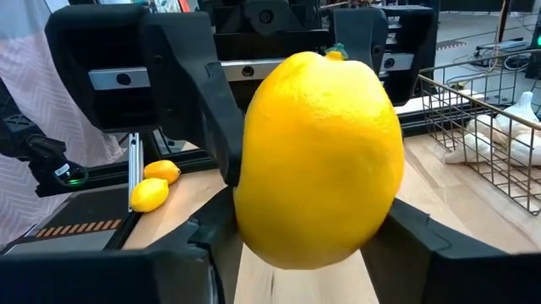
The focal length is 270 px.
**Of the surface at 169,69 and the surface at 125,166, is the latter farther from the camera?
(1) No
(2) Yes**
(2)

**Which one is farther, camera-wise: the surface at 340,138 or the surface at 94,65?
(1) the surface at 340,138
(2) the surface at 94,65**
(2)

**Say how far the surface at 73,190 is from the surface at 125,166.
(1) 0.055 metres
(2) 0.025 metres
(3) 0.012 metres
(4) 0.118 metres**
(4)

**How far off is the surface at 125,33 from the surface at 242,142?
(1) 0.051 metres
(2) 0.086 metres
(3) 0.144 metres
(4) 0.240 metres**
(2)

